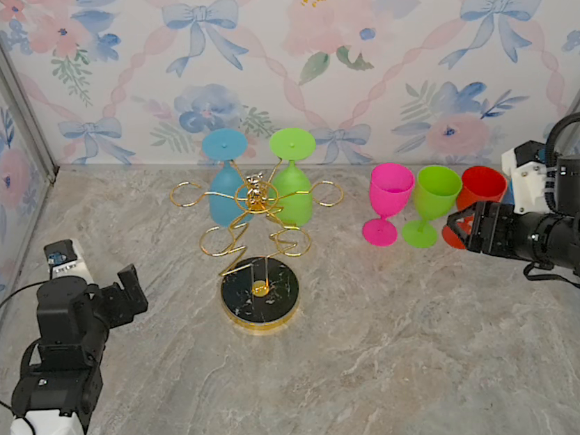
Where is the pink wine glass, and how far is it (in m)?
(390, 188), 1.011 m
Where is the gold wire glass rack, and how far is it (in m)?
(260, 293), 1.000 m
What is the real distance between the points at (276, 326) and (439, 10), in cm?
66.5
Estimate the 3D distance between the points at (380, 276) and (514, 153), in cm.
44.6
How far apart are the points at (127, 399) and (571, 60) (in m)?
1.07
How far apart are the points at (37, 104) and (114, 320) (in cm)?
62.7
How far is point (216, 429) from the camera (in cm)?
86.1
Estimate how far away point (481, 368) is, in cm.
92.7
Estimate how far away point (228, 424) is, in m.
0.86
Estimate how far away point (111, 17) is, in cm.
98.3
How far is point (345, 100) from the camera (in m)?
1.13
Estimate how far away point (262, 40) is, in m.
1.02
